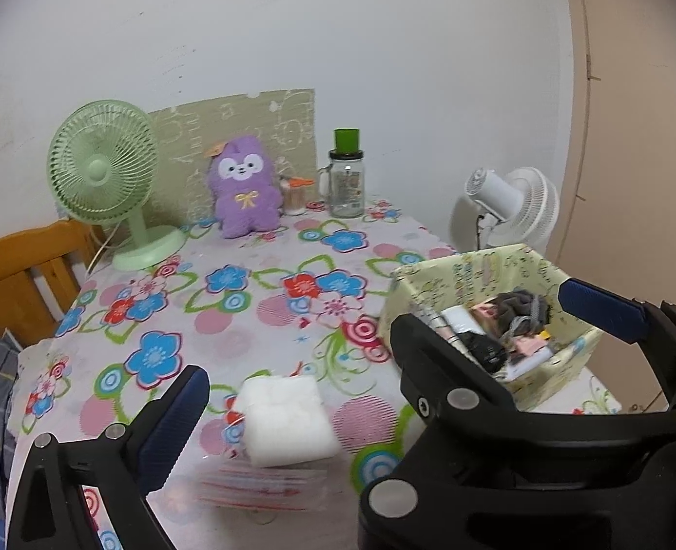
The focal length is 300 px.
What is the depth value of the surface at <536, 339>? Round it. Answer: 26 cm
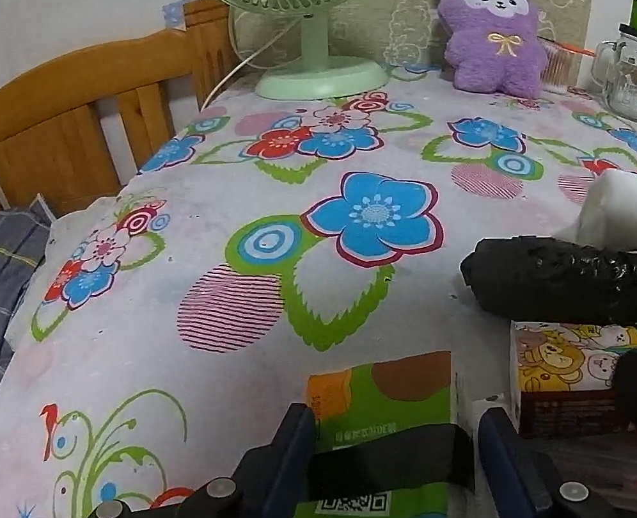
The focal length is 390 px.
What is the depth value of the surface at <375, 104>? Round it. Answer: 41 cm
